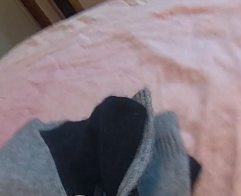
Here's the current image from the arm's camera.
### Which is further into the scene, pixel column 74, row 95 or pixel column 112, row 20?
pixel column 112, row 20

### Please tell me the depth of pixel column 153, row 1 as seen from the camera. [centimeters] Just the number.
46.1

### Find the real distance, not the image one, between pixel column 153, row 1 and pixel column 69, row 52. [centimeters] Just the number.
18.9

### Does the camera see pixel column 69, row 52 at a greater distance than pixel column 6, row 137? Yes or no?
yes

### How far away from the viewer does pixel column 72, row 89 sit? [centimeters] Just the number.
36.1

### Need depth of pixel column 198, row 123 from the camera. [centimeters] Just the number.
19.7

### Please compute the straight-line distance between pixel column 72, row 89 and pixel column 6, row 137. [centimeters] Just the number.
12.8

